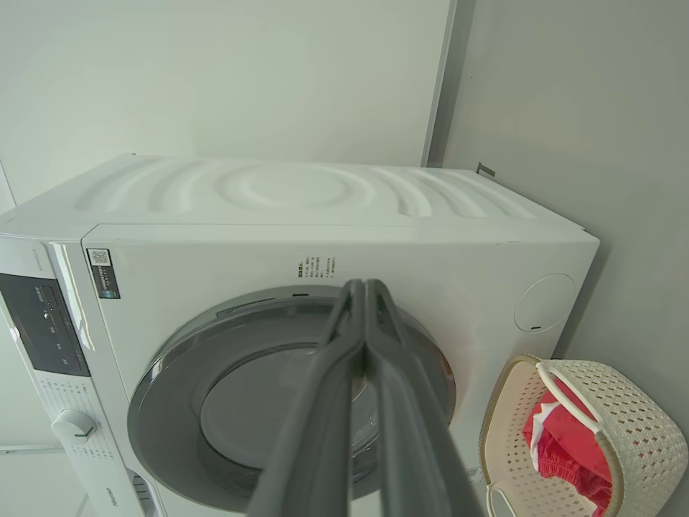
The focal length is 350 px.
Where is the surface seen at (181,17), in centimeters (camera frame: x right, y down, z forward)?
(-32.7, -48.5, 69.9)

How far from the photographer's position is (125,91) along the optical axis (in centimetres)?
73.7

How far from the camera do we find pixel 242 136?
0.82 m

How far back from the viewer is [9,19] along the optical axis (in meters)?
0.65

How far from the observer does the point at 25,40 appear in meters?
0.67

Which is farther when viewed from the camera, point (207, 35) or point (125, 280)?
point (207, 35)

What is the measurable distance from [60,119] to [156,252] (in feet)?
2.16

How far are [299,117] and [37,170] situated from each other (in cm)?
59.7

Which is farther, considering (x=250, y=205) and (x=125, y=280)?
(x=250, y=205)

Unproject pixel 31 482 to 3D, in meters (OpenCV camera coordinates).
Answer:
(-0.924, 0.663, 1.008)

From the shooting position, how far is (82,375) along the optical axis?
39.2 centimetres

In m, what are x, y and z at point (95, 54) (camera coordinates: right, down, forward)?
(-0.504, -0.414, 0.701)

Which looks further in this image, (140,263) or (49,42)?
(49,42)

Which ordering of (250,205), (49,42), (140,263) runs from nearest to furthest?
(140,263) → (250,205) → (49,42)

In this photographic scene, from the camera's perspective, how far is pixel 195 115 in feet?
2.56

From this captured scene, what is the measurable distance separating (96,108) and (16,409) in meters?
0.99

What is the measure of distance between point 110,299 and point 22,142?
2.254 feet

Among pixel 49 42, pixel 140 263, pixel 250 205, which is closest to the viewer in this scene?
pixel 140 263

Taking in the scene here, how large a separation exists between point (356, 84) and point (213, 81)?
1.028 feet

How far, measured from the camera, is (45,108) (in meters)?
0.72

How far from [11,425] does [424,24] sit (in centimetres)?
164.8

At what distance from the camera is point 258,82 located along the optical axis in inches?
30.60

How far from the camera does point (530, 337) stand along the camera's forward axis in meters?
0.46
